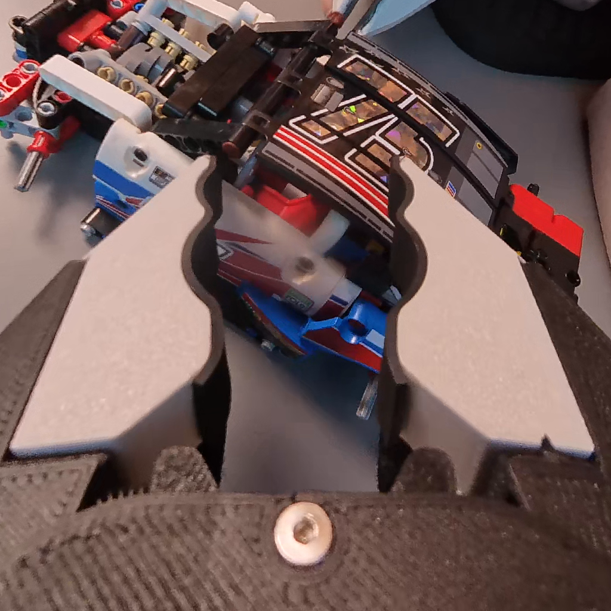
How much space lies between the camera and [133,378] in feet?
0.244

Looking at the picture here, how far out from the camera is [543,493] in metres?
0.063

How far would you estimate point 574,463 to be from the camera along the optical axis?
0.218 ft

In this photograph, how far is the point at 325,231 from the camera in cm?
14.9

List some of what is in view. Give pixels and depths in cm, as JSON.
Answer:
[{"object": "partly built lego car", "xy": [292, 128], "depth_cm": 14.1}]

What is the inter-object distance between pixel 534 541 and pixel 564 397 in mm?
24

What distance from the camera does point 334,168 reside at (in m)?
0.141

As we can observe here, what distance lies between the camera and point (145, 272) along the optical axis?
0.090 m

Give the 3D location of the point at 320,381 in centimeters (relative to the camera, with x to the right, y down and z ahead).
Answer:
(0.6, 2.7, 19.9)

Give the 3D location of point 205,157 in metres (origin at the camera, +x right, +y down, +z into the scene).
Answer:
(-0.027, -0.040, 0.122)

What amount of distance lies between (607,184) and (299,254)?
0.767 ft

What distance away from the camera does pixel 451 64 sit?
0.281m

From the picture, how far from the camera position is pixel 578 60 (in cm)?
31.0
